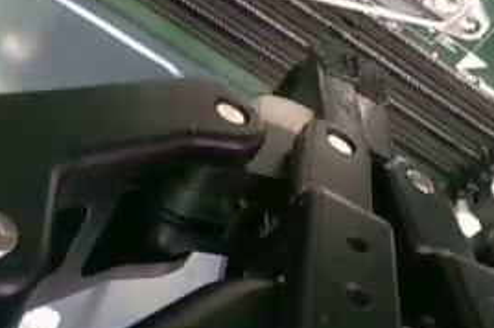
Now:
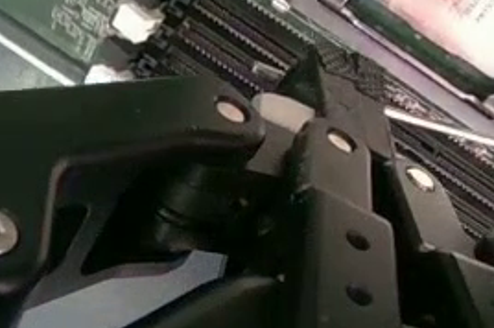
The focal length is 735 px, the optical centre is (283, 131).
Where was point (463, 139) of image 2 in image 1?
[377, 15]
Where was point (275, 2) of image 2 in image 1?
out of view
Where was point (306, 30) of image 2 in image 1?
out of view
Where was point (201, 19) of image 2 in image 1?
out of view
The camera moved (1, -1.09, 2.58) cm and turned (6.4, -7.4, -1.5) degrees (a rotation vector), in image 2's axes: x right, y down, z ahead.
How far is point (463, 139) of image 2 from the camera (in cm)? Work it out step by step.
Same point in image 1: (377, 15)
Lens distortion: small
Without the rotation = (377, 15) rotated by (-6.4, 7.4, 1.5) degrees = (476, 100)
Shift in y = 100 - 139 = -39 px
Pixels from centre = 100 - 131 = -31 px
Depth = (focal length * move down - pixels from centre * move ahead) / shift = (735 * (-1.09) - (-31) * 2.58) / (-39) = (-801.15 - (-79.98)) / (-39) = -721.17 / (-39) = 18.5 cm
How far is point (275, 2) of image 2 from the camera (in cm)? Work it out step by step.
Same point in image 1: out of view, so can't triangulate
Depth by eye ~ 17.3 cm
